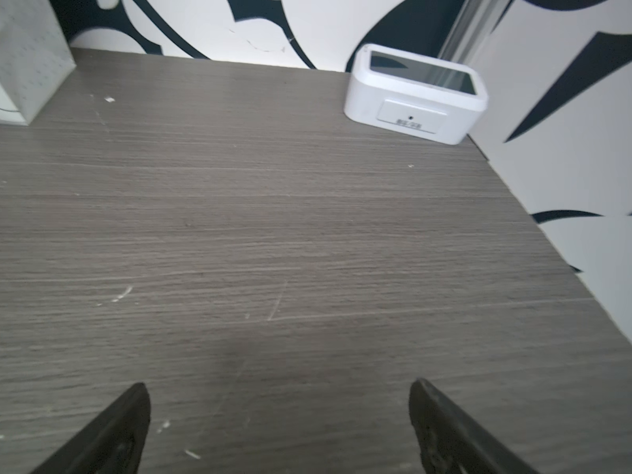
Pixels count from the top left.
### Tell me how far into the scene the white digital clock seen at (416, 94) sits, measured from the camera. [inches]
It's about 11.1 in away.

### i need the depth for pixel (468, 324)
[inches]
About 7.3 in from the camera.

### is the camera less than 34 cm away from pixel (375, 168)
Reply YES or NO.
YES.

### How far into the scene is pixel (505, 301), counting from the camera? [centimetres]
20.5 cm or so.

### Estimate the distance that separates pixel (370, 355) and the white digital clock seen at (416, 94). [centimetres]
Somewhere around 24.3 cm.

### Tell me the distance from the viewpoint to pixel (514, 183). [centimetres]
About 36.4 cm.

